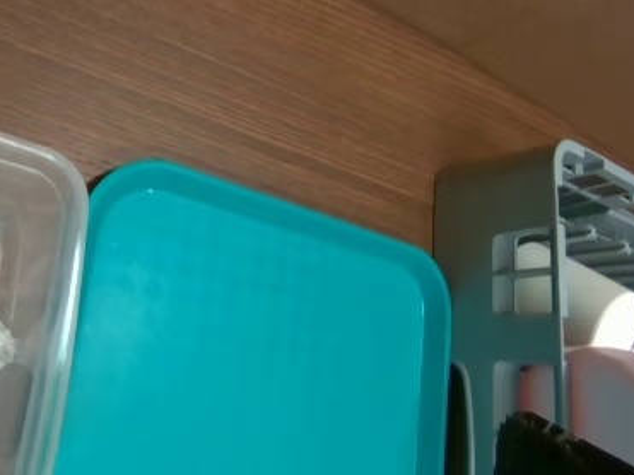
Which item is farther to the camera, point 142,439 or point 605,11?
point 605,11

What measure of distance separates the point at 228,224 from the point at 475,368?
22.1cm

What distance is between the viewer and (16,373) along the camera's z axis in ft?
0.68

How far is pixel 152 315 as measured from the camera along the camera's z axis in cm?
31.6

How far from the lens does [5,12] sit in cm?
28.9

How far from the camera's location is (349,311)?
413mm

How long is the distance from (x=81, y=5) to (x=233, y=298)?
20.3cm

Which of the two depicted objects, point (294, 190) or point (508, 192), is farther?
point (508, 192)

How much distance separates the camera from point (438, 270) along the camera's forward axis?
0.46 m

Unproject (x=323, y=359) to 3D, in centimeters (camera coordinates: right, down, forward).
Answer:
(0.3, 8.5, 39.2)

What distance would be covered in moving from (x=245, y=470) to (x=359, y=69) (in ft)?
1.05

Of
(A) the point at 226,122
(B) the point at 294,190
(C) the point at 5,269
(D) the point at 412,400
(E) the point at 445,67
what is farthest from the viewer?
(E) the point at 445,67

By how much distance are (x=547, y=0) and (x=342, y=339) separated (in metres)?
0.32

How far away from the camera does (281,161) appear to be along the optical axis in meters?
0.40

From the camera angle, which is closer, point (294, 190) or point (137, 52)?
point (137, 52)

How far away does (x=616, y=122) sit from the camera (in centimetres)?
65.9

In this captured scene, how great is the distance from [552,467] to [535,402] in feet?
1.16

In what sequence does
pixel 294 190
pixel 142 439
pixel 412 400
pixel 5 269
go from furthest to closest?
pixel 412 400
pixel 294 190
pixel 142 439
pixel 5 269

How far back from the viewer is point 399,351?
0.44 metres

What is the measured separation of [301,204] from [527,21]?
0.27 m

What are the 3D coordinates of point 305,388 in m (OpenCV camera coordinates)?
(-0.009, 0.102, 0.378)

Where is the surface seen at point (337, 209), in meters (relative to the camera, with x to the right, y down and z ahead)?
(0.014, -0.021, 0.428)

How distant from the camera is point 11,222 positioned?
261 millimetres
